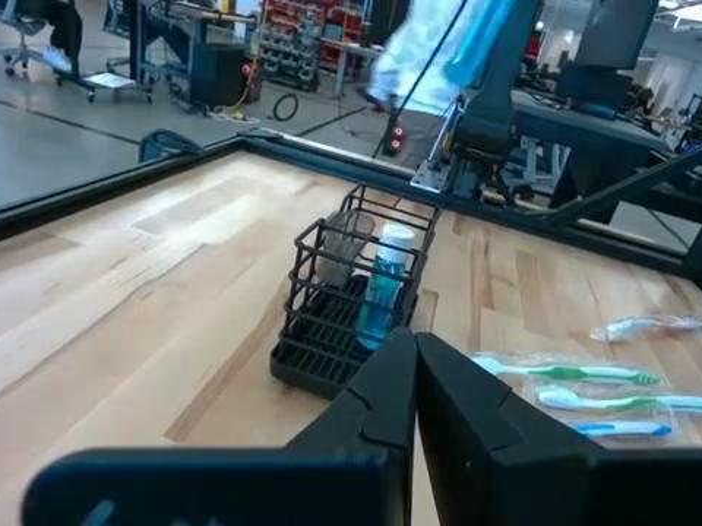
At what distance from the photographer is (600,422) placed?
369 millimetres

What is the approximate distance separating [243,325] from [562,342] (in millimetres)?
310

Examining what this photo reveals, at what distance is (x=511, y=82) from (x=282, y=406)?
533 millimetres

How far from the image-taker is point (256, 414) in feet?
1.041

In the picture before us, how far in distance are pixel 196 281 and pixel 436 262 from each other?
0.278 meters

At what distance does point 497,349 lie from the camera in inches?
17.03

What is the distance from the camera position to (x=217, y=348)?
0.365 metres

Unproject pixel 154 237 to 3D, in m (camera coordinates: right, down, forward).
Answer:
(-0.198, -0.026, 0.485)

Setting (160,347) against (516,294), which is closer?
(160,347)

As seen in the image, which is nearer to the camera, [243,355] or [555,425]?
[555,425]

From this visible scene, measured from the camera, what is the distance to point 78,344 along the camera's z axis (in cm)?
34.6

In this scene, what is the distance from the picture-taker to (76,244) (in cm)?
44.7

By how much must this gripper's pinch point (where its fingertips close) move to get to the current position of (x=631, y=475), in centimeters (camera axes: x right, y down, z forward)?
(0.6, -0.4, -7.5)

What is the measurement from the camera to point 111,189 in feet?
1.788

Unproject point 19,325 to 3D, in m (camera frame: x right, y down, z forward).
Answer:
(-0.240, 0.045, 0.351)

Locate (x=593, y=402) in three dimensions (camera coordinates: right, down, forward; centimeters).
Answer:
(20.5, 11.9, 39.0)

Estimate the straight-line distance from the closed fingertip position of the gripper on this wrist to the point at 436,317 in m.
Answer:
0.358

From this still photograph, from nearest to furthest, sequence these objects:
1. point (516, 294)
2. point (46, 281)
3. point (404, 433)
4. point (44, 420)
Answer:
point (404, 433) → point (44, 420) → point (46, 281) → point (516, 294)

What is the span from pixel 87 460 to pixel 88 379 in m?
0.331

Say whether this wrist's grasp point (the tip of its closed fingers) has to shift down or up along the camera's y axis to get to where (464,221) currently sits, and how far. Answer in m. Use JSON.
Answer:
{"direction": "up", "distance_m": 0.084}

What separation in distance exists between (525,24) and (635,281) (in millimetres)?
381

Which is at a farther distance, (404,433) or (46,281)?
(46,281)

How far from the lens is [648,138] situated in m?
1.014

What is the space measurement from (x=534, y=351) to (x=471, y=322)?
0.212 feet

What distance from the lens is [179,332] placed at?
0.372 m

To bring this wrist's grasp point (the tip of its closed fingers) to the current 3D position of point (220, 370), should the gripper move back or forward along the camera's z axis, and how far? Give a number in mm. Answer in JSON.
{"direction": "forward", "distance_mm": 237}

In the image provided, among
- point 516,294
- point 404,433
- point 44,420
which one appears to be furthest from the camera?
point 516,294
